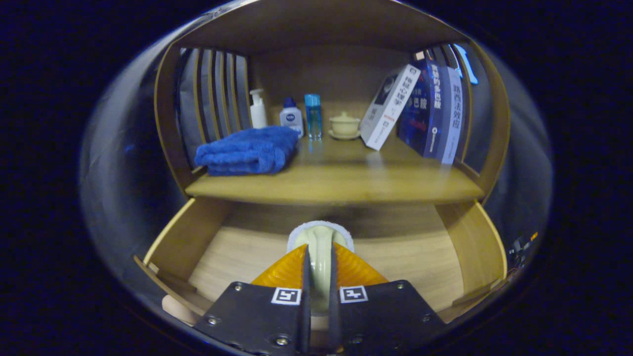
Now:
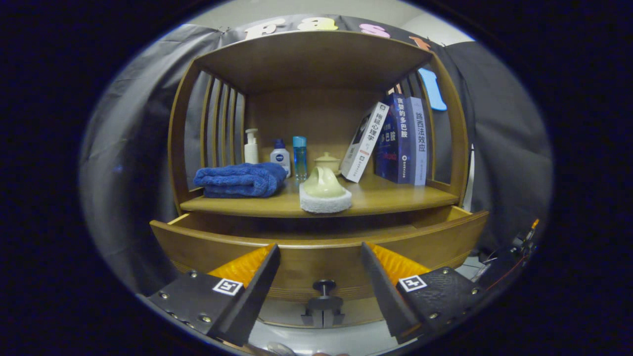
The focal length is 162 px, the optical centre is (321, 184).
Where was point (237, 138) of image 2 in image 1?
[241, 99]
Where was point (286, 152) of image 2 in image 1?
[297, 110]
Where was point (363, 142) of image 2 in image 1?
[388, 106]
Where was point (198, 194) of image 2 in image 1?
[202, 172]
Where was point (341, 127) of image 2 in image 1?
[361, 84]
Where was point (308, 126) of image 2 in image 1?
[323, 82]
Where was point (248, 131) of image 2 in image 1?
[253, 92]
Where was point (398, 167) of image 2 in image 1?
[426, 139]
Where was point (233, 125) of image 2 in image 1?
[234, 88]
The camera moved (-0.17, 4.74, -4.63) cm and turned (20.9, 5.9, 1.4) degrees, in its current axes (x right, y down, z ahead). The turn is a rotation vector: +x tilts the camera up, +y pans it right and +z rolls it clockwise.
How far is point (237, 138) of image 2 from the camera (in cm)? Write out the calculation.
Match in image 1: (241, 99)
Lens distortion: too large to triangulate
Depth ≈ 46.3 cm
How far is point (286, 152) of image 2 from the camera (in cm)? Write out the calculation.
Match in image 1: (297, 110)
Lens distortion: too large to triangulate
Depth ≈ 48.5 cm
